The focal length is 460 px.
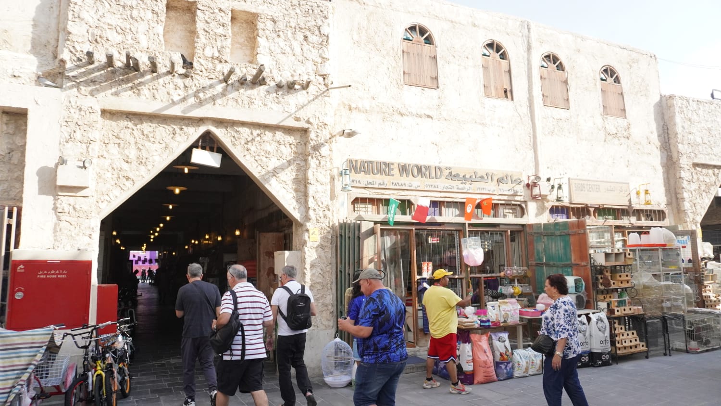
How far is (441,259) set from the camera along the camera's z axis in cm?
959

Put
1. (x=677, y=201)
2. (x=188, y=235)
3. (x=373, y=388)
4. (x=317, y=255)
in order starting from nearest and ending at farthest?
(x=373, y=388), (x=317, y=255), (x=677, y=201), (x=188, y=235)

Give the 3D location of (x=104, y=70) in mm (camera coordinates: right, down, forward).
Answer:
(-4127, -2131, 7418)

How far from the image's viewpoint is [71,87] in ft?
23.7

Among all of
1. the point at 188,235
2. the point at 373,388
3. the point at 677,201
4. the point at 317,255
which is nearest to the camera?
the point at 373,388

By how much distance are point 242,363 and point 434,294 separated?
124 inches

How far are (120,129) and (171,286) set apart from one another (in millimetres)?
14251

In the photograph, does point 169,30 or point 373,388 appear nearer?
point 373,388

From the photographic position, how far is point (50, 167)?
274 inches

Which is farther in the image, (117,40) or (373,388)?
(117,40)

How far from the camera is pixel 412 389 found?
7.10m

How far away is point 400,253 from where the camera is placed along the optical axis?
29.5 ft

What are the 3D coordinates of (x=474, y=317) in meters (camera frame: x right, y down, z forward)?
(1.93, 1.93, 7.81)

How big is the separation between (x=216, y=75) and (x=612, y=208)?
9.90 metres

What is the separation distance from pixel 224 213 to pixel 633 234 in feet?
41.8

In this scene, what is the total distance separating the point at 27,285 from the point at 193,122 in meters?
3.45

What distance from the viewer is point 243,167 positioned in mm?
8250

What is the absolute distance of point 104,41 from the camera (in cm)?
751

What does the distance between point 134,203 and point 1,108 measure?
9883 millimetres

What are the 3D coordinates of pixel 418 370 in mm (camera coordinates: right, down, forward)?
(1039, 2995, 8266)

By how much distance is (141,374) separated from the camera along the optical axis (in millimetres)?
8078

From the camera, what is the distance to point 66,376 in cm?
571
